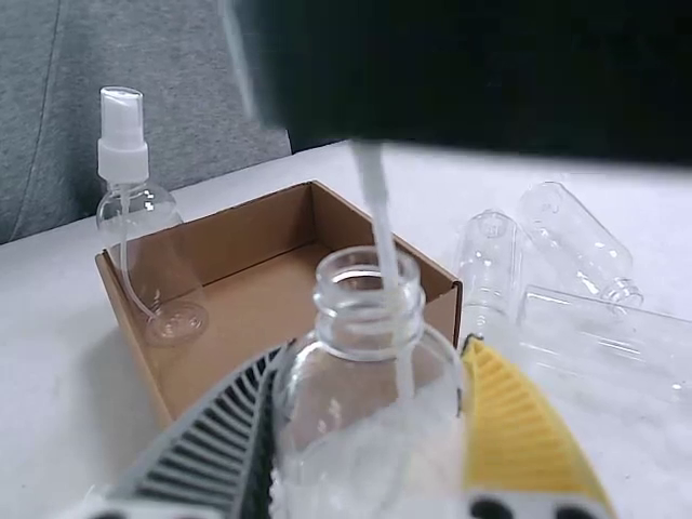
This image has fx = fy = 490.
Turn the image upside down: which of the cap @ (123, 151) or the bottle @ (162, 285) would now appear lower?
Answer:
the cap
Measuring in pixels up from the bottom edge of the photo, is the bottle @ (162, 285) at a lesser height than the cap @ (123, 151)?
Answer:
yes
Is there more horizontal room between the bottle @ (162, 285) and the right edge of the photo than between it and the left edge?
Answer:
yes
